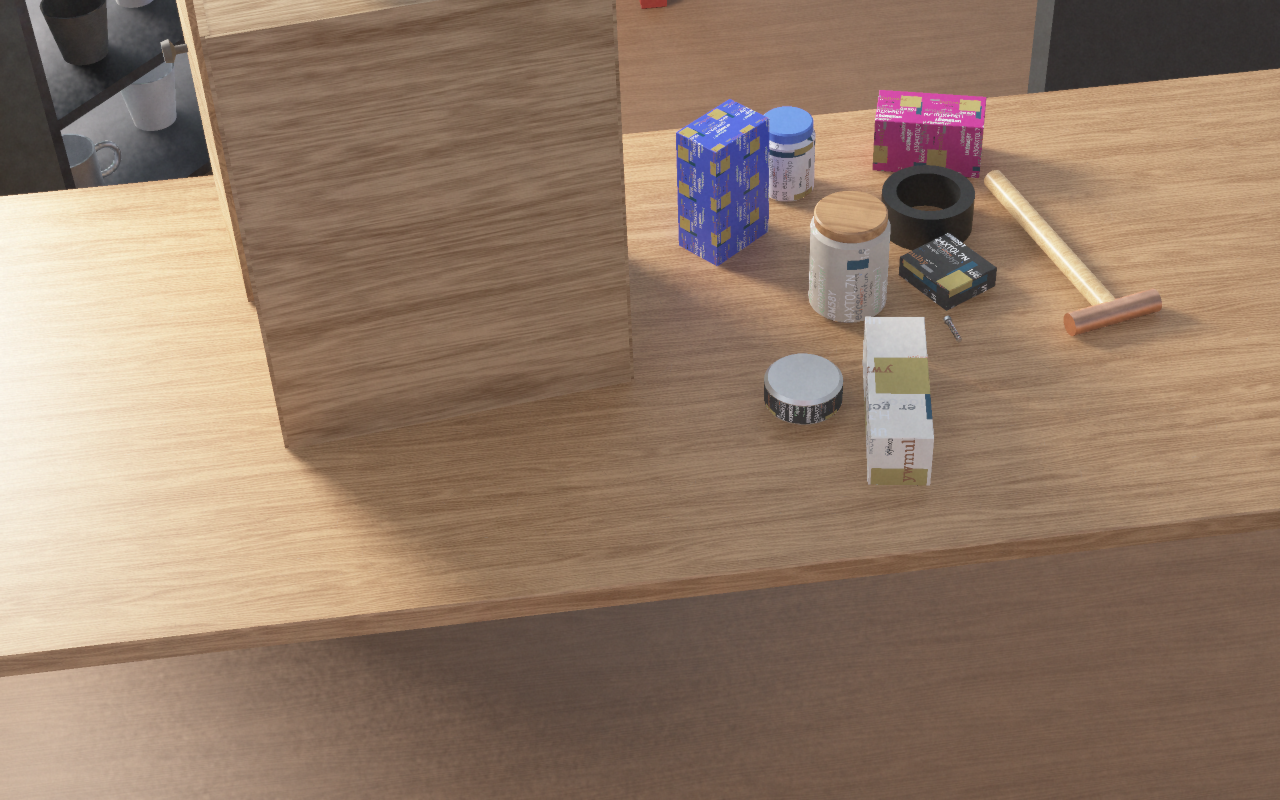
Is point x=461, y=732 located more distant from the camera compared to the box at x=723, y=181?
Yes.

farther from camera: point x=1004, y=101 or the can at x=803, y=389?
Point x=1004, y=101.

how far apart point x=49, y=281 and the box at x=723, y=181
About 0.81 m.

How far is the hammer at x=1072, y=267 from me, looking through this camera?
About 2.32 m.

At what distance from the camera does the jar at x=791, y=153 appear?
About 2.42 m.

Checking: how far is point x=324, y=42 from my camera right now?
About 1.87 m.

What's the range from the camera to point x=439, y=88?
About 1.93 m.

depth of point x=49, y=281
About 2.41 m.

